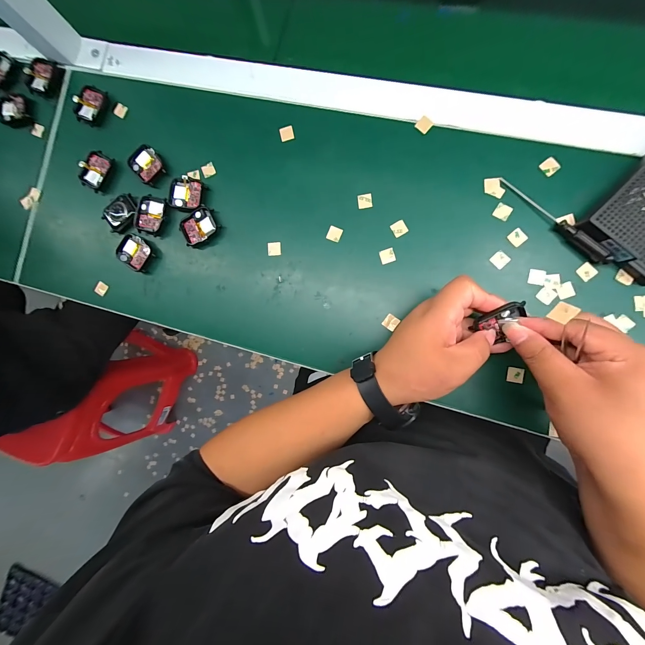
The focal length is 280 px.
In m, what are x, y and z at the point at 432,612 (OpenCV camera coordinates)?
(0.056, 0.148, 0.143)

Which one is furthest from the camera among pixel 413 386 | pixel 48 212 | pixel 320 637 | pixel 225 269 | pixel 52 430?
pixel 52 430

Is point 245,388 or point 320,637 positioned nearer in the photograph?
point 320,637

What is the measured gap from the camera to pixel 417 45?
0.361 meters

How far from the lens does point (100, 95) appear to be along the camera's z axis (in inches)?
14.44

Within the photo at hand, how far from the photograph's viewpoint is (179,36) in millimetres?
653

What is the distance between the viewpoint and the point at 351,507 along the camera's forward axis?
0.634ft

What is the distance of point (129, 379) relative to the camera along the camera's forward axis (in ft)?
2.692

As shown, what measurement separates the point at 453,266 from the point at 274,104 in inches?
11.20

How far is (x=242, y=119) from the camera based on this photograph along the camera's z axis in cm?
34.5

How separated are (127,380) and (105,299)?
56.4 centimetres

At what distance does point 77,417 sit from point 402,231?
86.2cm

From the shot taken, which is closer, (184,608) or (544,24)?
(184,608)

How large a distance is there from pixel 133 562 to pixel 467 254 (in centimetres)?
37.6

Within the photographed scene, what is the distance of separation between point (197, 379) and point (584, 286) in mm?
1135

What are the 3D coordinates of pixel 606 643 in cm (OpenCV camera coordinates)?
(15.2, 17.2, 15.1)

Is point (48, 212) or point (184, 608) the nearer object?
point (184, 608)

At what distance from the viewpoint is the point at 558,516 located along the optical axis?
231mm

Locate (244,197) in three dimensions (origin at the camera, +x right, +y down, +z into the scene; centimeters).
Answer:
(-9.5, -15.3, 34.3)

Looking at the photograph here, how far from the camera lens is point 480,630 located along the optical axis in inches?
5.50

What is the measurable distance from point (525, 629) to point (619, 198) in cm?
35.9

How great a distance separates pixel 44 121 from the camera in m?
0.386

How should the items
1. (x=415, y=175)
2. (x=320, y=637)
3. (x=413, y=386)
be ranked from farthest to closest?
(x=415, y=175), (x=413, y=386), (x=320, y=637)
